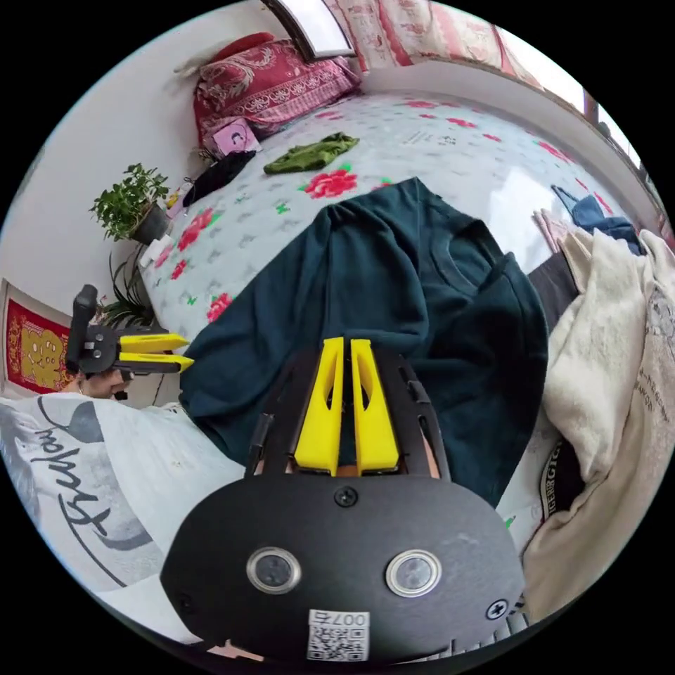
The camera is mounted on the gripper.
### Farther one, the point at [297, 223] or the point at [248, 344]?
The point at [297, 223]

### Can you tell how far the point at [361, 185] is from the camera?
~36.9 cm

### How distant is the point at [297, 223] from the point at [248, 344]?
~28.1 cm

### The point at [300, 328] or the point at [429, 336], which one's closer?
The point at [429, 336]

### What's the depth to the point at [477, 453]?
~18.9 cm

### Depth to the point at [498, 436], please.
~18.5 cm

